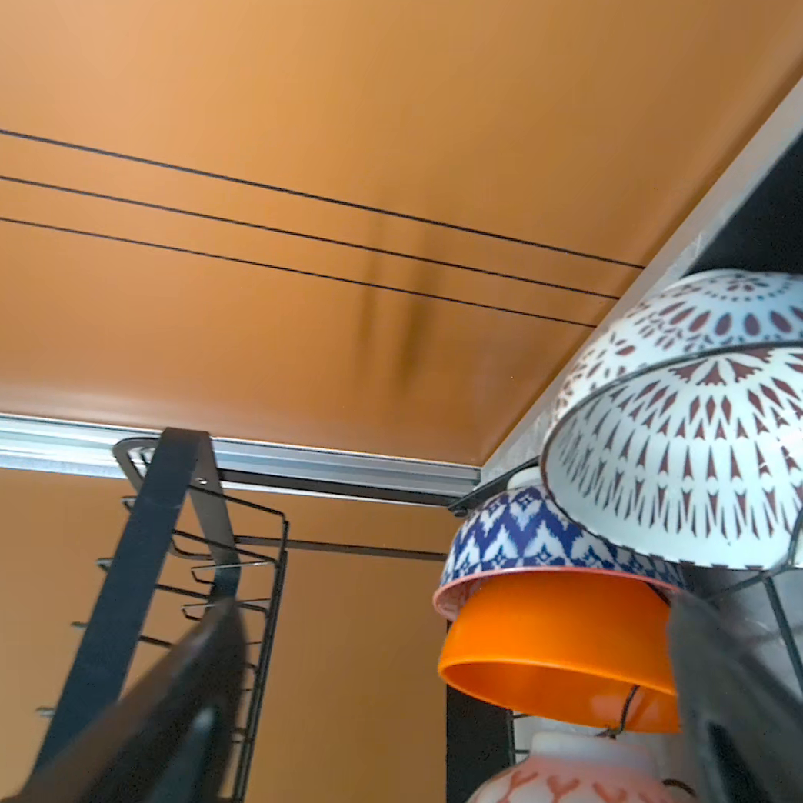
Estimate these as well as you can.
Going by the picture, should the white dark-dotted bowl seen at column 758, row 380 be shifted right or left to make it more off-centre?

right

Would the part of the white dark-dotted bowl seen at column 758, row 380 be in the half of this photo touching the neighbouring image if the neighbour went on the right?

yes

